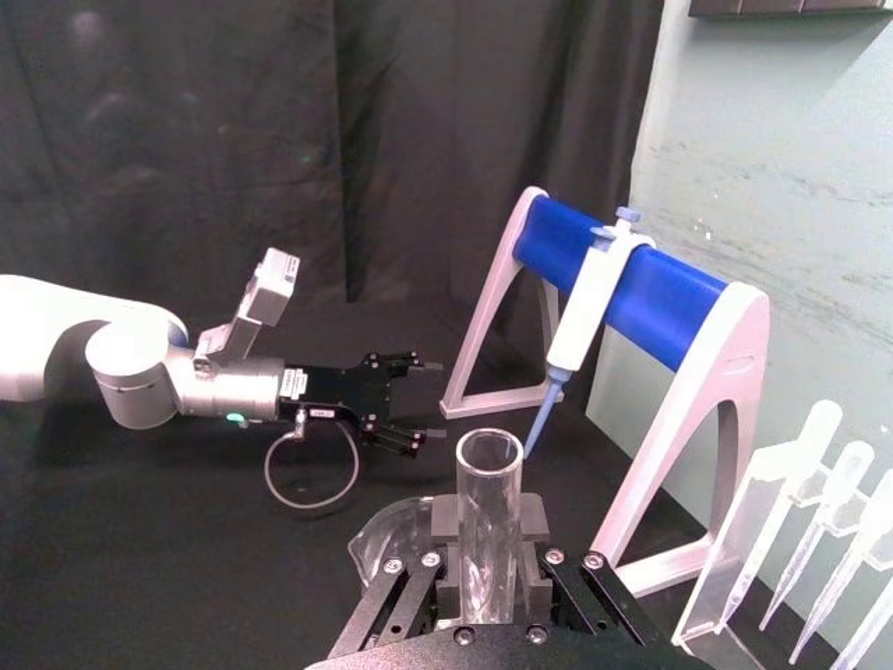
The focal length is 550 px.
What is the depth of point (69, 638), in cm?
39.2
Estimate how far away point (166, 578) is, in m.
0.440
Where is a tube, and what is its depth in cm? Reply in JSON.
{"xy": [489, 452], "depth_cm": 14.0}
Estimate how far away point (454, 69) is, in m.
0.809
